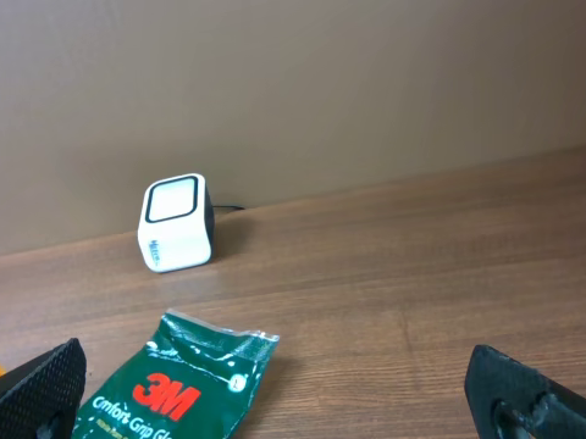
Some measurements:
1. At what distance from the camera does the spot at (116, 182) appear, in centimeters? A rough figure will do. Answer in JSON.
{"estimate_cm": 62}
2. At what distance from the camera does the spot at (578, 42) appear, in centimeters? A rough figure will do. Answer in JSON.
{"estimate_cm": 53}
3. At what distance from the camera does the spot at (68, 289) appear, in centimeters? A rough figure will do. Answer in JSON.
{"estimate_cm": 52}
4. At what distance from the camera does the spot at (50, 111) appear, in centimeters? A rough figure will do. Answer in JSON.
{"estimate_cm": 57}
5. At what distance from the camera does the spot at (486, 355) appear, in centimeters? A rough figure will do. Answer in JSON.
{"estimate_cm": 9}
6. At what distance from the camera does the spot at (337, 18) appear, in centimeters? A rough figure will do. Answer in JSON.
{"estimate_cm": 51}
